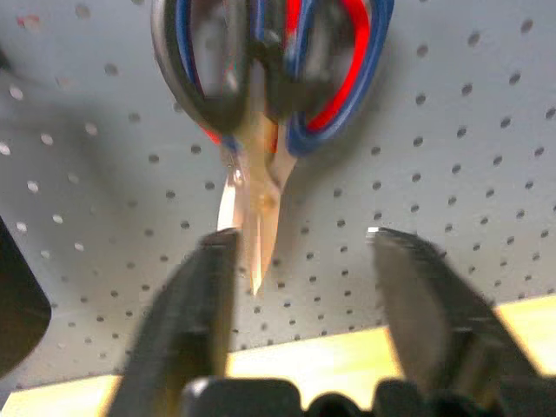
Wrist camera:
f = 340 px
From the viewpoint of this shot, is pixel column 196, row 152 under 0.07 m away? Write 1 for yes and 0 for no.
0

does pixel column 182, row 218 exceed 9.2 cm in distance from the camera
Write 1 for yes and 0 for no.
1

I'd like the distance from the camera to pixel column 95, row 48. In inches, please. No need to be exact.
about 6 in

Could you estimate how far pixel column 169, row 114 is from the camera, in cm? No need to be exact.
about 17 cm

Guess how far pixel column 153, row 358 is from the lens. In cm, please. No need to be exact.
about 7 cm

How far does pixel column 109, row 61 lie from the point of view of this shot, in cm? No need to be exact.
about 15 cm

